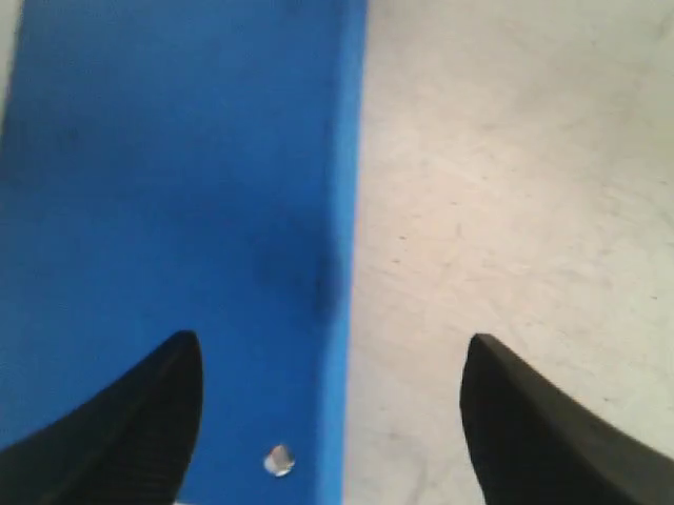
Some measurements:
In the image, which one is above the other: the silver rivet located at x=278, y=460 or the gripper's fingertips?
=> the gripper's fingertips
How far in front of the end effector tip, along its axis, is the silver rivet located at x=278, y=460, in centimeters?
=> approximately 2.3 cm
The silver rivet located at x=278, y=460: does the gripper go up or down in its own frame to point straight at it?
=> down
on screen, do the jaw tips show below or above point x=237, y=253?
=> below
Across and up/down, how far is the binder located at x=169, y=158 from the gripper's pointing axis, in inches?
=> left: 2.4 in and up: 1.2 in
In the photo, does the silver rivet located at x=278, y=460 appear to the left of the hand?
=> yes
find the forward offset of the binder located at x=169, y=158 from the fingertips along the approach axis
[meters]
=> approximately 0.089 m
